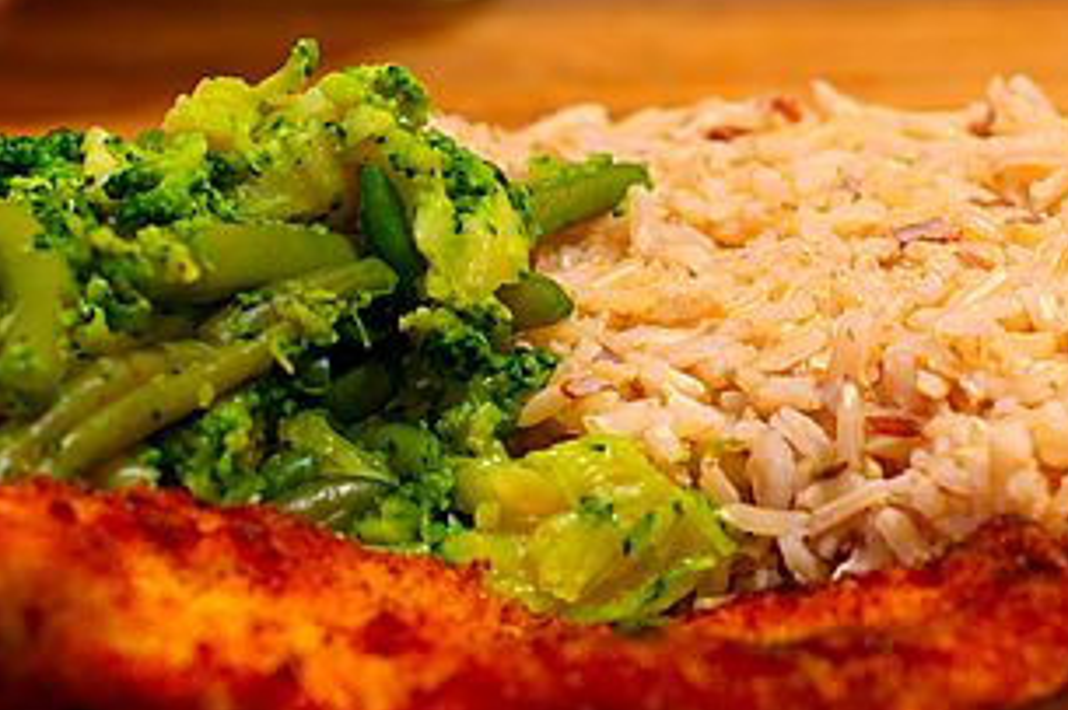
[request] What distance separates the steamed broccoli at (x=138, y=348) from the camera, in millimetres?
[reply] 737 mm.
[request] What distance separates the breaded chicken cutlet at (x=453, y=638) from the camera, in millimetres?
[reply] 683 mm.
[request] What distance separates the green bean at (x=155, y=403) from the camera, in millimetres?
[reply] 727 mm.
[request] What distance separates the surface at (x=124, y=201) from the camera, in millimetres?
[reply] 741 mm.
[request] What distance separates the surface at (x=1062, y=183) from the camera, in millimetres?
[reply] 788 mm.
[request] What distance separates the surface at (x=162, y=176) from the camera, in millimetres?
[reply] 746 mm.
